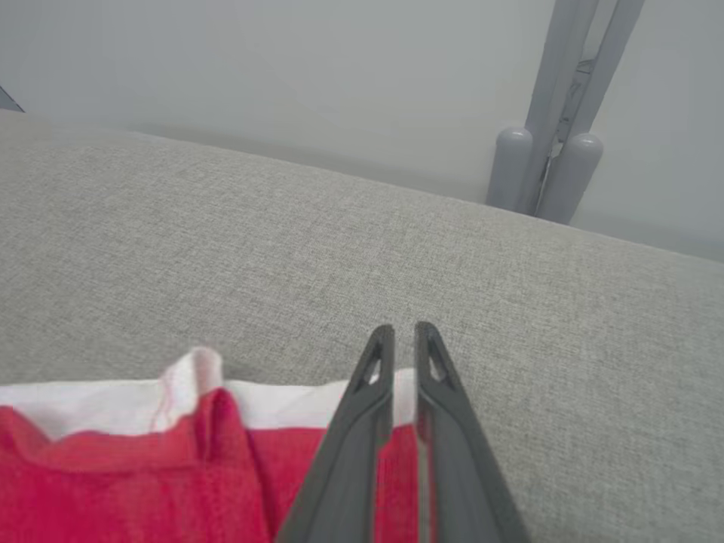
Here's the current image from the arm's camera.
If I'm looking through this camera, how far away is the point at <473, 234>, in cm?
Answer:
17.7cm
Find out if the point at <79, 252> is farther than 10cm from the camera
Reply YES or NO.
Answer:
YES
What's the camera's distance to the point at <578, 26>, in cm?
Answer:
30.1cm
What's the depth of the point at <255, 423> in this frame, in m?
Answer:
0.117m
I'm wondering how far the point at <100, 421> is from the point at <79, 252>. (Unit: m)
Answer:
0.099m
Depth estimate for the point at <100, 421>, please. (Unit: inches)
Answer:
4.8in
